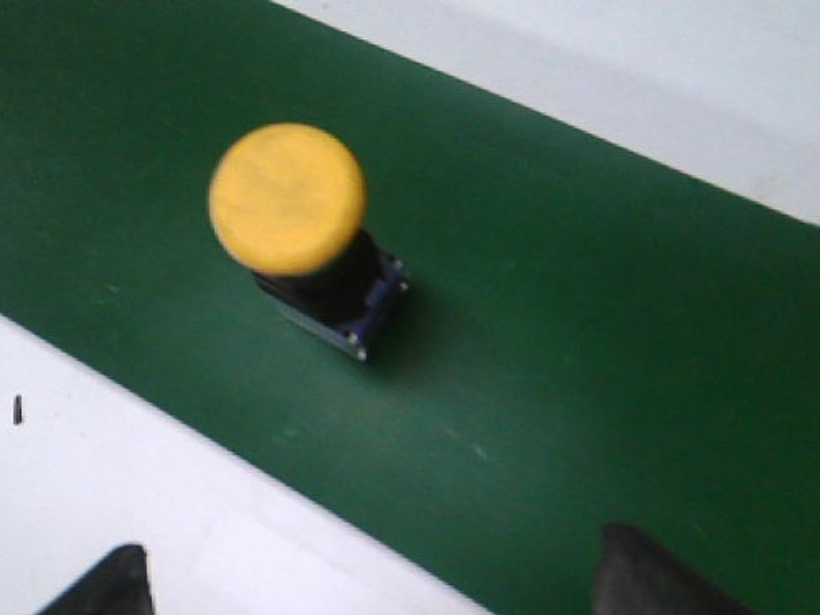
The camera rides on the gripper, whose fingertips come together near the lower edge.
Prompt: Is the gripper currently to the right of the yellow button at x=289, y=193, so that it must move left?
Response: Yep

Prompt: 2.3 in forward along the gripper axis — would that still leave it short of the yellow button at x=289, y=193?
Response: Yep

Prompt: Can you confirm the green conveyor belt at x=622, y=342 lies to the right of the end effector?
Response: Yep

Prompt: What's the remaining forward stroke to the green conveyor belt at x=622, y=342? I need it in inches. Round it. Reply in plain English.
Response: Looking down the gripper's axis, the fingertips are behind the green conveyor belt at x=622, y=342 by 5 in.

